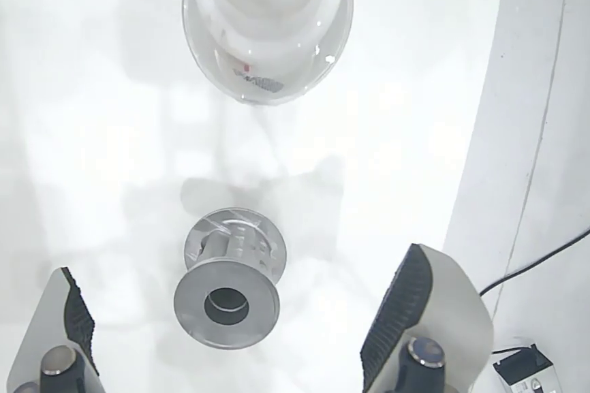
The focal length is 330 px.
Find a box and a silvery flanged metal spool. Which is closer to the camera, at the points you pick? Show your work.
Box: at (530, 381), depth: about 85.3 cm
Silvery flanged metal spool: at (227, 306), depth: about 14.7 cm
Comparison: 14.7 < 85.3
Closer: silvery flanged metal spool
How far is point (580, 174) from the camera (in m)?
0.698
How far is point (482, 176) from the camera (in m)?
0.712
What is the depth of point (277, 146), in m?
0.178
